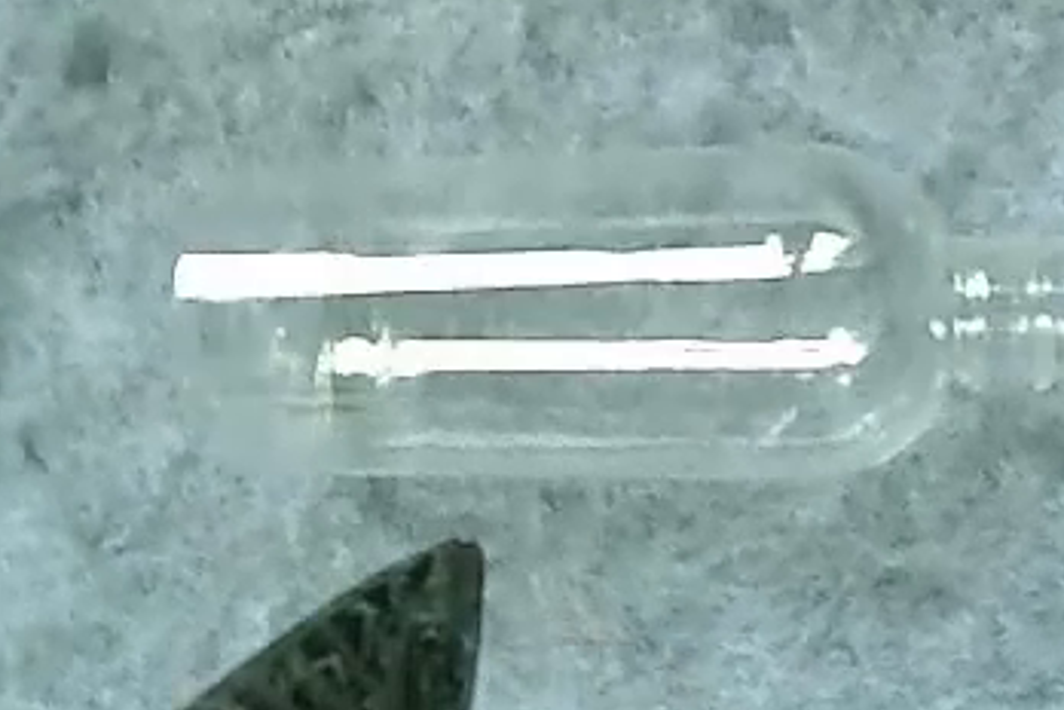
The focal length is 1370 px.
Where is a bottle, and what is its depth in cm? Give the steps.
Position in the image: (680, 313)
Edges: (626, 154), (626, 475)
Size in the image = 475 - 154 = 321 px
Actual size ≈ 4.7 cm
Distance from the camera = focal length * actual size / size in the image = 1370 * 4.7 / 321 = 20.1 cm
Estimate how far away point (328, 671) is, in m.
0.11
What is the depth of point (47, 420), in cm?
22.8
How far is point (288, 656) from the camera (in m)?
0.11
